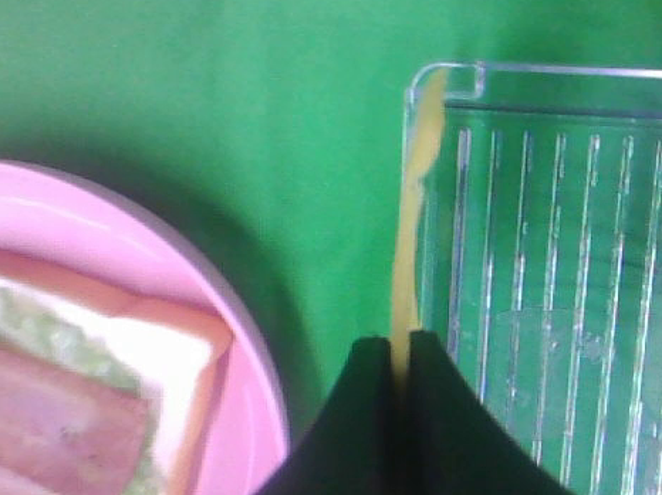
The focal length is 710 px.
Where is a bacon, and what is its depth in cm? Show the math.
Position in the image: (68, 433)
Opposite edges: (5, 467), (45, 362)
Apparent size = sqrt((45 - 5)^2 + (467 - 362)^2) = 112 px
Actual size ≈ 4.1 cm
Distance from the camera = focal length * actual size / apparent size = 710 * 4.1 / 112 = 26.0 cm
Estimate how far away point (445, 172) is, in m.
0.255
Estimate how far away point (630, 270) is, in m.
0.254
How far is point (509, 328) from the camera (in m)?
0.262
